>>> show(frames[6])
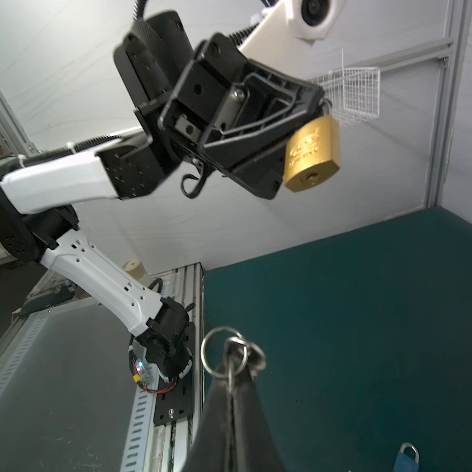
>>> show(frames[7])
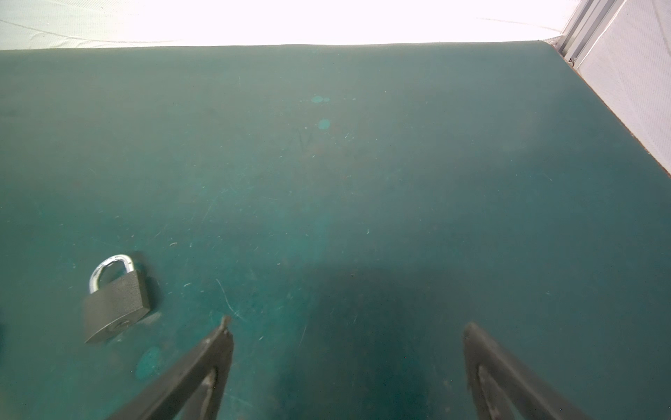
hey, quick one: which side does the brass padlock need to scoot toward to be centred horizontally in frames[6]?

left

